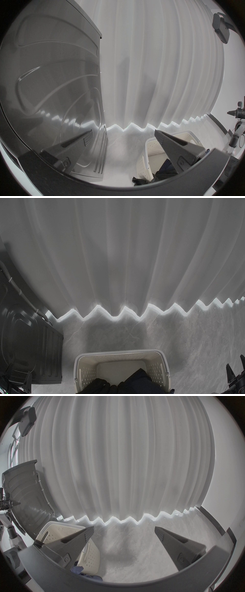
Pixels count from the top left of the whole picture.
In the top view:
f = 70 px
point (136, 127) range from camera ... 75.6 cm
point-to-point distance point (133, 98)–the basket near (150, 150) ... 44.9 cm
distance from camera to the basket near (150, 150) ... 35.9 cm
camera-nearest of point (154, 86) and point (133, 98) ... Point (154, 86)
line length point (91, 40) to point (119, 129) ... 80.1 cm
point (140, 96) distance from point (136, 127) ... 40.2 cm
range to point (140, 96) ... 61.6 cm
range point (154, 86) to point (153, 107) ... 20.3 cm
